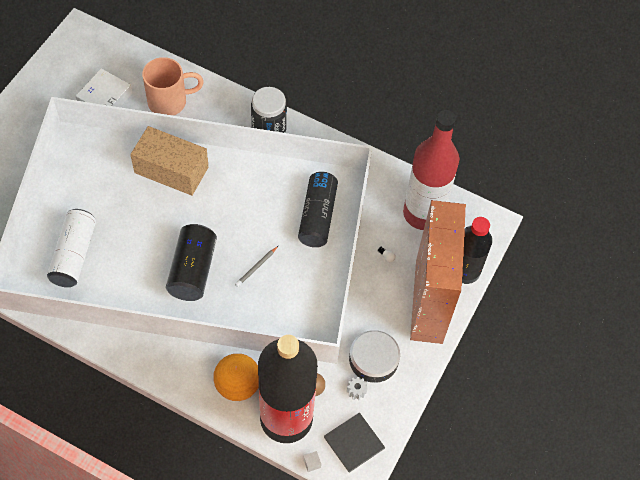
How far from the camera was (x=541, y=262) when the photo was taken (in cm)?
267.6

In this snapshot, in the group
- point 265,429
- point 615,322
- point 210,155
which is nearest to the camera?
point 265,429

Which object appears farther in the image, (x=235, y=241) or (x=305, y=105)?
(x=305, y=105)

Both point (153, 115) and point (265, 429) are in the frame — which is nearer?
point (265, 429)

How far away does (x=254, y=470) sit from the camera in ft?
7.85

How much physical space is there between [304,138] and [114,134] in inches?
14.54

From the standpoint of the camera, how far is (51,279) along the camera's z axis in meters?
1.83

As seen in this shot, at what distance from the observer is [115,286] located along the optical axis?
73.11 inches

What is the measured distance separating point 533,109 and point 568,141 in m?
0.13

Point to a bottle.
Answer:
(287, 389)

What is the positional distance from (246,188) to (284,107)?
165 millimetres

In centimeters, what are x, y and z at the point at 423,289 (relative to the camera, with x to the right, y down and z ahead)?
(16.3, 7.8, 166.8)

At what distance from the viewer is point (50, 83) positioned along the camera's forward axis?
2064 mm

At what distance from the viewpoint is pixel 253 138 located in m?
1.96

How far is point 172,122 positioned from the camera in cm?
195.9

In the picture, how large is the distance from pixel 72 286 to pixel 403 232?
1.959 ft

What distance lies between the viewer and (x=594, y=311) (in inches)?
102.95

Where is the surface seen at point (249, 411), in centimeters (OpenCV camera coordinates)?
(-11.7, 28.5, 175.9)
